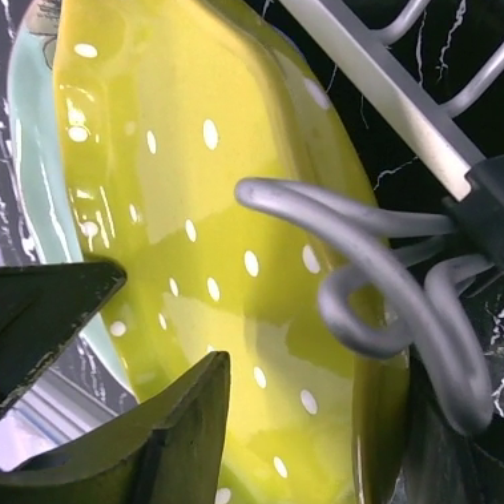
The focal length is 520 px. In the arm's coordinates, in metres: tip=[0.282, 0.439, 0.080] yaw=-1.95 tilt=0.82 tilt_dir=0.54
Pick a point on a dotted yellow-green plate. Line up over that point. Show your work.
Dotted yellow-green plate: at (184, 97)
Where the gripper would land: (425, 294)
Offset right in the image ≈ -0.058 m
Offset up in the image ≈ 0.070 m
Image right, in the arm's axes = (cos(yaw), sin(yaw)) = (cos(-1.95), sin(-1.95)) = (-0.370, -0.929)
Image up, in the arm's axes = (-sin(yaw), cos(yaw)) = (0.929, -0.370)
Move = offset right × image right + offset up × image up = -0.058 × (-0.370, -0.929) + 0.070 × (0.929, -0.370) = (0.086, 0.028) m
Goal = tip + move = (0.282, 0.439) + (0.086, 0.028) = (0.368, 0.467) m
Distance to move = √(0.086² + 0.028²) = 0.090 m
Lined up to begin with (within 0.02 m)? 0.090 ≥ 0.02, so no
